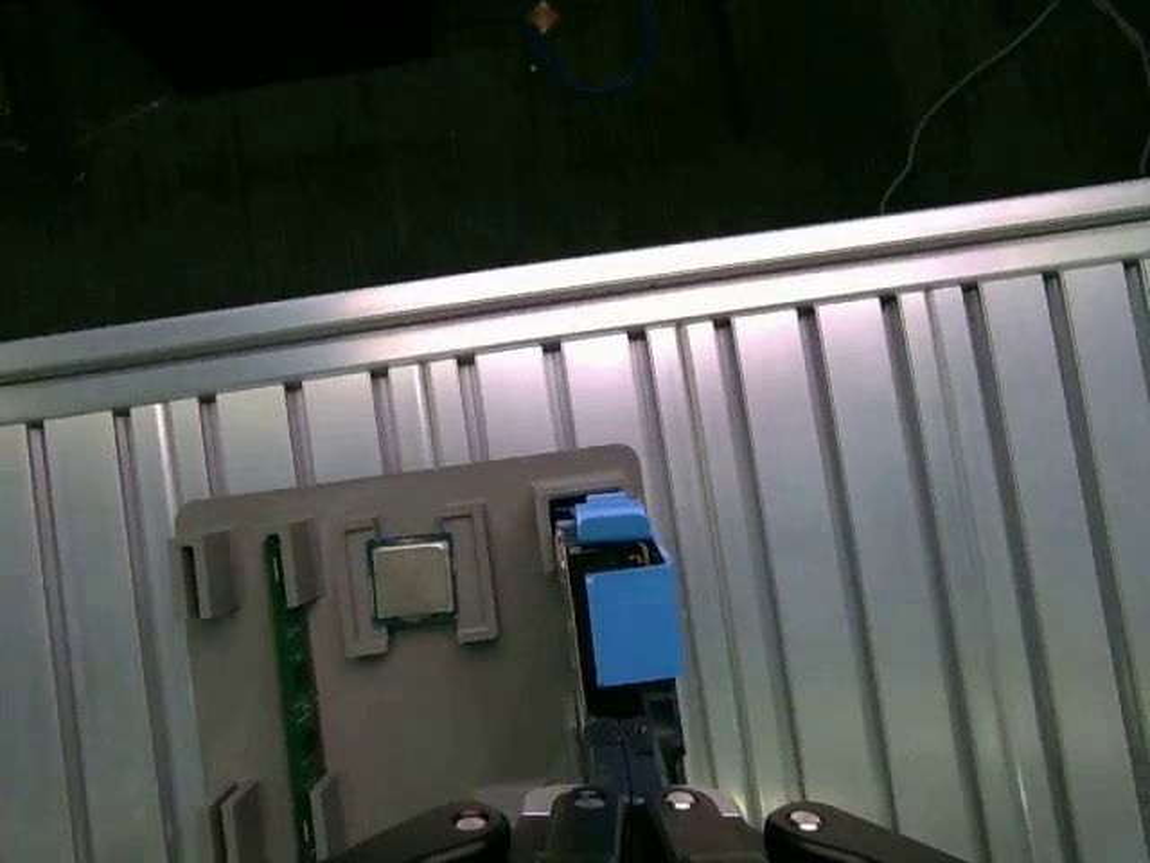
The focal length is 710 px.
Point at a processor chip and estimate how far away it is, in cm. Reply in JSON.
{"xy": [414, 579], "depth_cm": 29.9}
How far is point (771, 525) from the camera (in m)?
0.32
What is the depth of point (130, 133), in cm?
114.9
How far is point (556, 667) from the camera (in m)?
0.31
